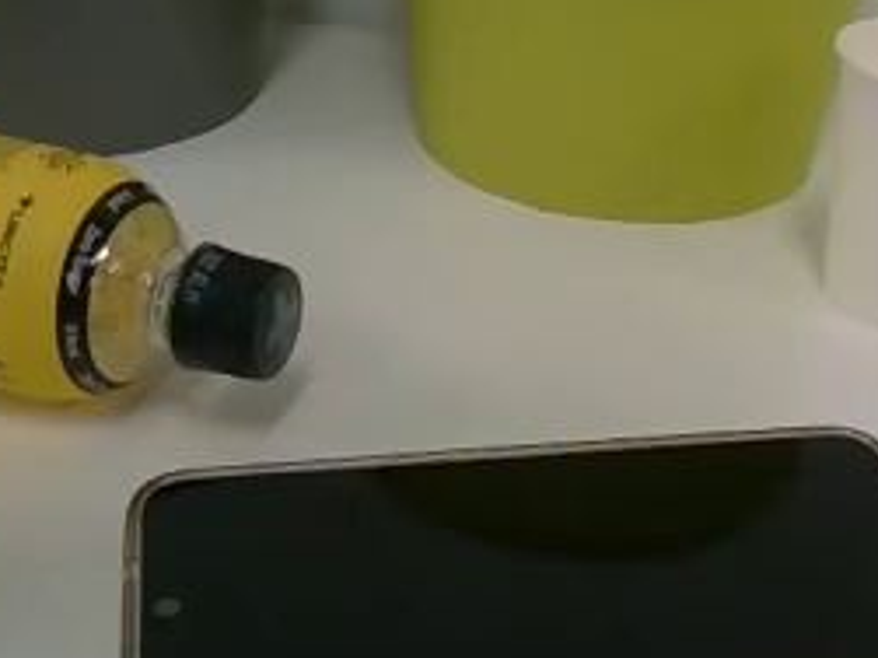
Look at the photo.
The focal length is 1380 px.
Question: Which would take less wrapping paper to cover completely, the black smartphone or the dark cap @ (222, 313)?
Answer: The dark cap.

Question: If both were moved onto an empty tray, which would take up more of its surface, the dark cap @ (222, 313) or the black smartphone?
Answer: The black smartphone.

